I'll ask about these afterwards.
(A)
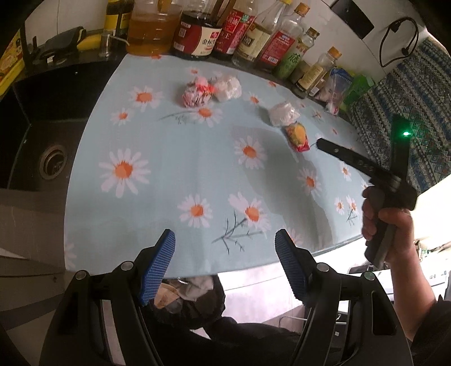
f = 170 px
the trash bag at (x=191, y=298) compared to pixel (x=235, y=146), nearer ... Pixel (x=235, y=146)
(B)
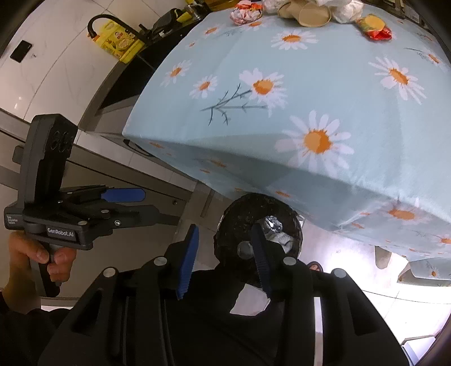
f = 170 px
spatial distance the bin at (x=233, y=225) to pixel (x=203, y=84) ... 16.5 inches
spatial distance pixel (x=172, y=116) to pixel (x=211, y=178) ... 9.0 inches
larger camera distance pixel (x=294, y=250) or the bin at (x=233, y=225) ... The bin at (x=233, y=225)
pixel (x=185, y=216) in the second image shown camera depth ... 48.5 inches
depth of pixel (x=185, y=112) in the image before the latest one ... 9.9 inches
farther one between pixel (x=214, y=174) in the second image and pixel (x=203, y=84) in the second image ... Pixel (x=214, y=174) in the second image
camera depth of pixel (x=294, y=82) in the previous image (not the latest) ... 17.0 inches
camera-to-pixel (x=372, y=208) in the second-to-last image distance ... 7.2 inches
